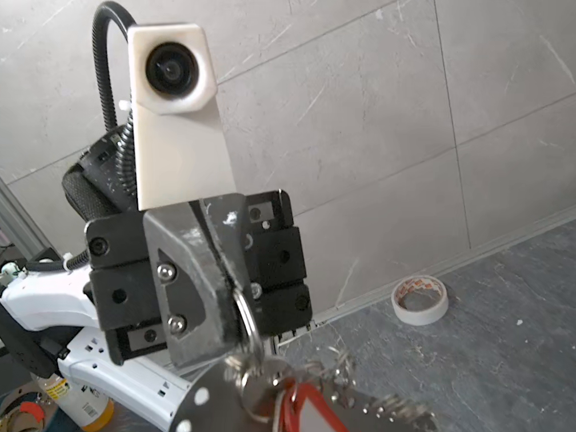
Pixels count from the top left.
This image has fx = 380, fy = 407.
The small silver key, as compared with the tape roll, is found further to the left in the image.
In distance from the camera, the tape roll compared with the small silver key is farther.
